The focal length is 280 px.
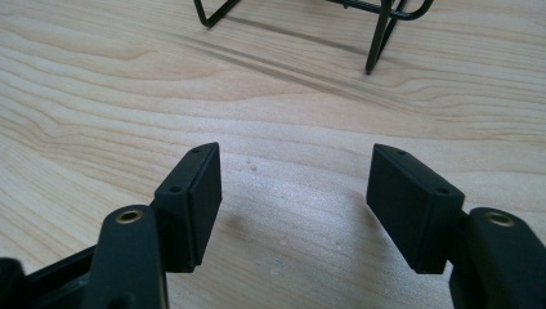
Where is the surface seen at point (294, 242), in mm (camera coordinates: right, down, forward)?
(8, 33, 105)

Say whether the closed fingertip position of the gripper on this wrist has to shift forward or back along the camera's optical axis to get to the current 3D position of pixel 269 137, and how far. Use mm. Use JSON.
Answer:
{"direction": "forward", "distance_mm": 19}

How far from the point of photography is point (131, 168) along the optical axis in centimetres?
12.8

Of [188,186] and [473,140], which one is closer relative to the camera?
[188,186]

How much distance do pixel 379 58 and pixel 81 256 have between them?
158mm

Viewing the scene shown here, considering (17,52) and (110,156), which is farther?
(17,52)

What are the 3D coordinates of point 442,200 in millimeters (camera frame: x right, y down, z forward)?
(42, 11, 68)

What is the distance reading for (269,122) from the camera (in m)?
0.136

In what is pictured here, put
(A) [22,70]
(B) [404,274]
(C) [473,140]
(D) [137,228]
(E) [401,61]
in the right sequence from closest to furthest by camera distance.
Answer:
(D) [137,228] < (B) [404,274] < (C) [473,140] < (E) [401,61] < (A) [22,70]

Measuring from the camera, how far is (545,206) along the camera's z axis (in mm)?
105

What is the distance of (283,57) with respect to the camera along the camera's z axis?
16.0cm

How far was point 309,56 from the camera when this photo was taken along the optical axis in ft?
0.524

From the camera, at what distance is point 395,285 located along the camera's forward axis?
0.095 meters

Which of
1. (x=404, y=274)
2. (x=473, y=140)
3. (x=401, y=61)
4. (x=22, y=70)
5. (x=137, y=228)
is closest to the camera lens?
(x=137, y=228)

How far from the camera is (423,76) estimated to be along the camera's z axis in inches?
5.71

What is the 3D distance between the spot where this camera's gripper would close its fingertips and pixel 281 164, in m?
0.013

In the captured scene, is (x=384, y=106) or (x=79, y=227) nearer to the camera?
(x=79, y=227)

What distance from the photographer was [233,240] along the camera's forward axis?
107mm

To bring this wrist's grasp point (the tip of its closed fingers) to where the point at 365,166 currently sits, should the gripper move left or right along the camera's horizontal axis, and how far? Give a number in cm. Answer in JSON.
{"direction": "right", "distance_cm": 3.1}

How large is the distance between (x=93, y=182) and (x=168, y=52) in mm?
90

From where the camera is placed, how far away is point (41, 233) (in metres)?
0.114

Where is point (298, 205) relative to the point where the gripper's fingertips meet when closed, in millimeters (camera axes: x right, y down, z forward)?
(2, 12, 0)

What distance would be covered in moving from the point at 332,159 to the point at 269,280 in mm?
56

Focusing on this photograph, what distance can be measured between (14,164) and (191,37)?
116 millimetres

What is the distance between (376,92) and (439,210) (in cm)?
8.7

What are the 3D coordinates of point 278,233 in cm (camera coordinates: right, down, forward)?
(0.3, 3.0, 10.7)

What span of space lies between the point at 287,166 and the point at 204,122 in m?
0.049
